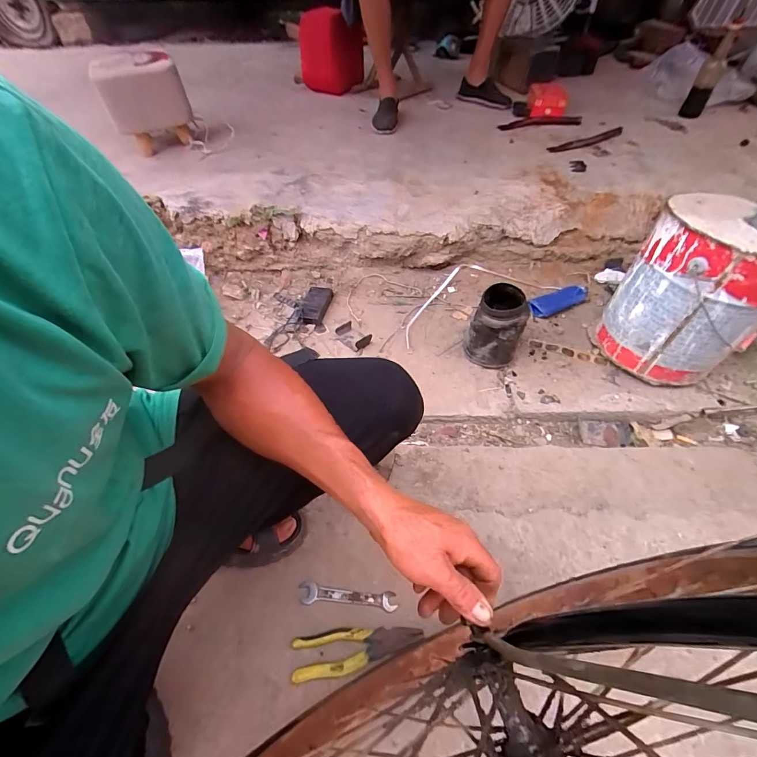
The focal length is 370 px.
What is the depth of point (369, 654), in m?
0.545
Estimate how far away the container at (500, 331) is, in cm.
94.1
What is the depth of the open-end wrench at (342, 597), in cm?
61.0
